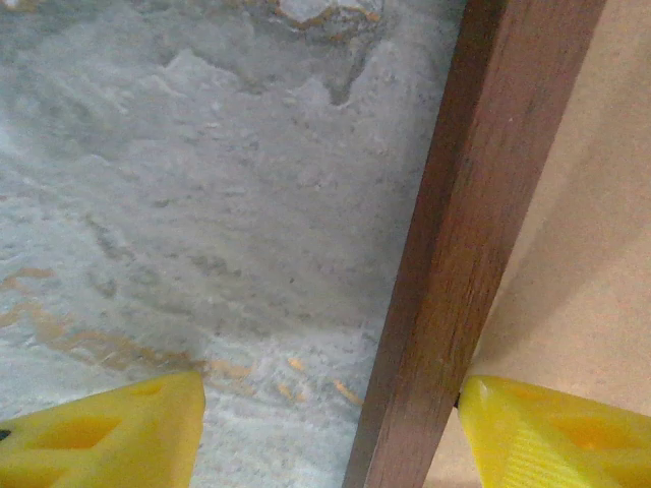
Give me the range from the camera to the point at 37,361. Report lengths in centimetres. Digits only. 9.3
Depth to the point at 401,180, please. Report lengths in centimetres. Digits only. 8.1
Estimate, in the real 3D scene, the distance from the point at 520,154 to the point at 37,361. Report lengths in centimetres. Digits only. 11.2
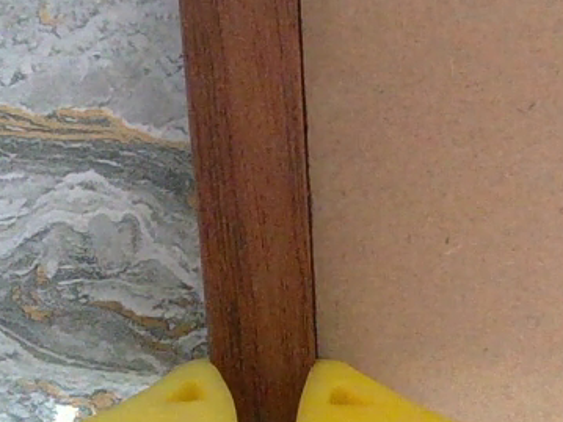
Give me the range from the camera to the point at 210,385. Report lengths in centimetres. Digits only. 8.4
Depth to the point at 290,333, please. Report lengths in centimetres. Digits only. 8.6
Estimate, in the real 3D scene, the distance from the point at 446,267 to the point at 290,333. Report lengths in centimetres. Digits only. 3.0
